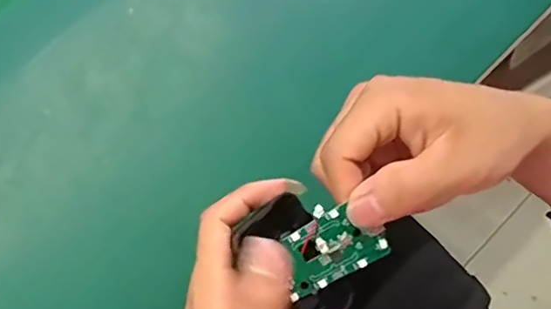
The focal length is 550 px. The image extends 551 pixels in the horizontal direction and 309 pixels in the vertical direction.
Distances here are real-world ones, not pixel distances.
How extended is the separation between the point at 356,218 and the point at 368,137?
1.60 inches

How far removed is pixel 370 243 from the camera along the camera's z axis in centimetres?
28.0

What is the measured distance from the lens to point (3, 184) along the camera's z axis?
37.6 centimetres

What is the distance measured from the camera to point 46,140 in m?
0.386

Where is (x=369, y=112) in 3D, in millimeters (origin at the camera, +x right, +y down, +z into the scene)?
(44, -21, 278)

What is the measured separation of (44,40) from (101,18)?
48 mm

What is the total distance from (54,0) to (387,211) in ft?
1.031

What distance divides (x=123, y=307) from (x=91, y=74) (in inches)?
6.83

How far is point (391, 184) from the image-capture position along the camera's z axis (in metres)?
0.266

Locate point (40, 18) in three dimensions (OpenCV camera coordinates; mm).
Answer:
(-190, -109, 411)

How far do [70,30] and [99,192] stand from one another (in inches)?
5.24

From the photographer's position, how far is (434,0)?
19.93 inches

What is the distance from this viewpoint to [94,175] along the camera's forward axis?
1.263 feet

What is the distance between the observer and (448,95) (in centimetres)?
28.3

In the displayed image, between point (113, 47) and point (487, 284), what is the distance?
963mm

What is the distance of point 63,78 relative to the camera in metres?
0.396

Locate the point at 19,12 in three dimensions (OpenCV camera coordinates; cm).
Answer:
(-20.8, -11.5, 41.1)

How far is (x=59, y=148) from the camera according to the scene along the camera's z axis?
38.5 cm
